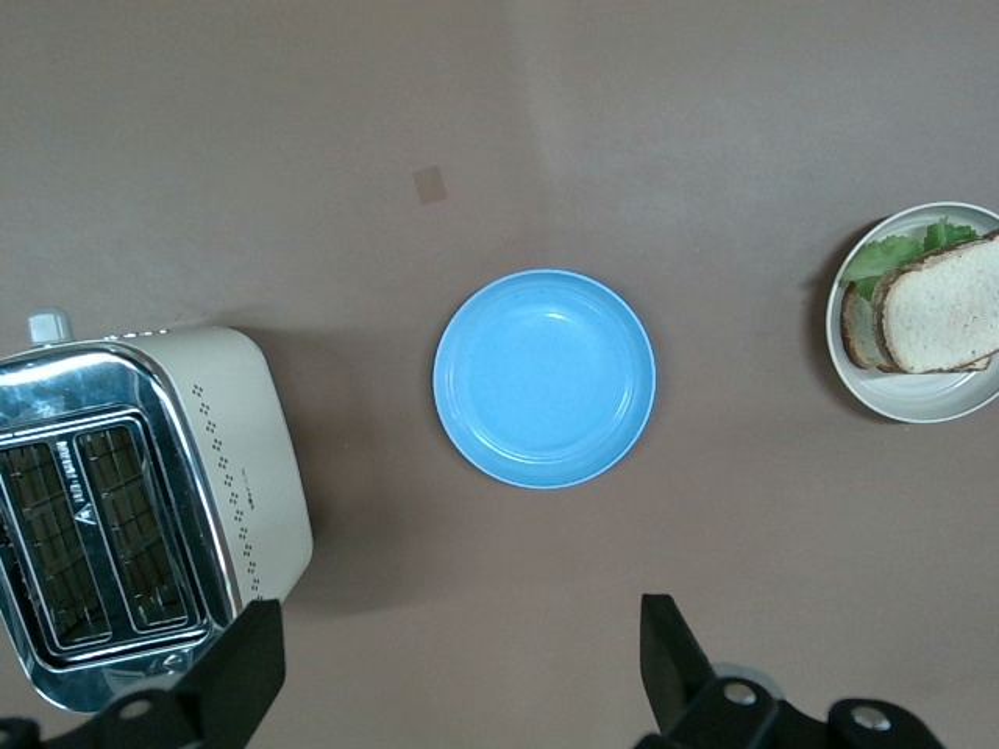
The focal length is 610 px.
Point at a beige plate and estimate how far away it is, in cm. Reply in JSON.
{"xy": [920, 409], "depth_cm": 56.2}
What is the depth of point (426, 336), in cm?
55.6
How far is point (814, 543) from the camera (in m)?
0.59
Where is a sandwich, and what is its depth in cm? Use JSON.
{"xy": [946, 305], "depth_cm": 51.6}
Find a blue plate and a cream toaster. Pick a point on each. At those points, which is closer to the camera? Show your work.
Blue plate: at (543, 381), depth ≈ 55.7 cm
Cream toaster: at (234, 470), depth ≈ 43.0 cm
Depths: 43.0 < 55.7
Closer to the camera: cream toaster
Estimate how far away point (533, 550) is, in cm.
58.9
